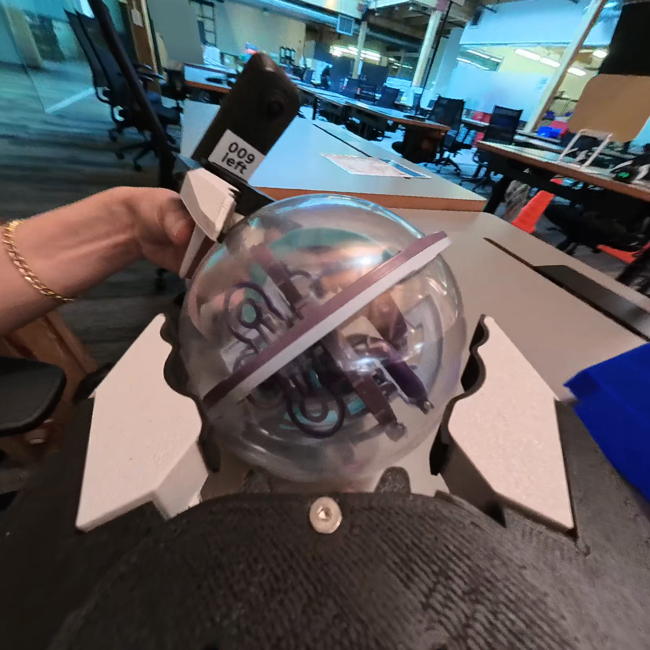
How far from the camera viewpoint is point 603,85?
1.304m

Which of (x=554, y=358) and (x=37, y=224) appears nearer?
(x=37, y=224)

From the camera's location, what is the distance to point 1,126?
9.371ft

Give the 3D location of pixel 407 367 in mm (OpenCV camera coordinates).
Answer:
(32, 16, 105)

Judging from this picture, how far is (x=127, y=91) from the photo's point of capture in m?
2.403

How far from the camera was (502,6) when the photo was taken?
4.996m

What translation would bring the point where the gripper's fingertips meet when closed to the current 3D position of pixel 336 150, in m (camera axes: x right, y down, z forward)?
(0.040, -0.587, 0.785)

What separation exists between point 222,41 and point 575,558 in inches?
292.31

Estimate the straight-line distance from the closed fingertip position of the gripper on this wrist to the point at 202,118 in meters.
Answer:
1.183

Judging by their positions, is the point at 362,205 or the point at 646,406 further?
the point at 646,406

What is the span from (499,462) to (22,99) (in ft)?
20.829

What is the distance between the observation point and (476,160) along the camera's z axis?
4015mm

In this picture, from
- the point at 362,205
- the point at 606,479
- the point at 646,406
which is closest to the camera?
the point at 606,479

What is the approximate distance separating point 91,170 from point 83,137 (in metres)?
1.133

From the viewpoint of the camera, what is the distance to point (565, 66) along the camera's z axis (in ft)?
15.136

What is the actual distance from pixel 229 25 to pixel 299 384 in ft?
24.698

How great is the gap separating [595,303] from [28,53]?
6770mm

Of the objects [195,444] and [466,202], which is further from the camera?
[466,202]

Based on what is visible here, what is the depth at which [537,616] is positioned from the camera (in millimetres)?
39

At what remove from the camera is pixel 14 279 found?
206mm

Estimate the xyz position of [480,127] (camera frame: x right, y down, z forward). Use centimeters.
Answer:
(241.0, -306.7, 423.4)

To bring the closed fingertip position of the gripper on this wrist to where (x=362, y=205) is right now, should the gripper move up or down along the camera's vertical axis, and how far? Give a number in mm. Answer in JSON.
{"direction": "up", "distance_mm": 42}

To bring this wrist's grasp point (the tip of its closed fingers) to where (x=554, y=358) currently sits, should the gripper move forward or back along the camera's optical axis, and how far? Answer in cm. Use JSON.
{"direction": "forward", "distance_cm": 16.8}

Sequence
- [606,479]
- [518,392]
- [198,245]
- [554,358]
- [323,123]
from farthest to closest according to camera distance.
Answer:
[323,123] > [554,358] > [198,245] > [518,392] > [606,479]

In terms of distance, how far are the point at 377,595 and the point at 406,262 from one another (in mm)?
87

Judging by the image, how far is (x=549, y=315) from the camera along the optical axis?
15.48 inches

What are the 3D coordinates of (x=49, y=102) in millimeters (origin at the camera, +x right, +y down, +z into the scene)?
(-3789, -3063, 3747)
